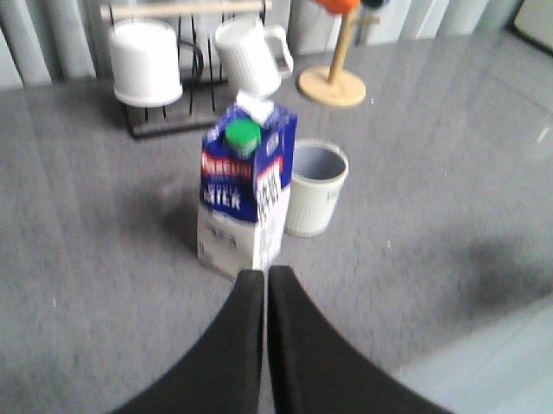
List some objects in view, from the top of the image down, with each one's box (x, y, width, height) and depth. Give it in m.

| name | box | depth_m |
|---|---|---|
| black wire rack | [121, 0, 146, 140] | 0.728 |
| wooden stand | [298, 9, 68, 98] | 0.790 |
| white mug | [213, 16, 80, 81] | 0.614 |
| white mug | [109, 18, 94, 90] | 0.537 |
| blue and white milk carton | [197, 94, 100, 184] | 0.391 |
| white mug | [285, 139, 63, 98] | 0.535 |

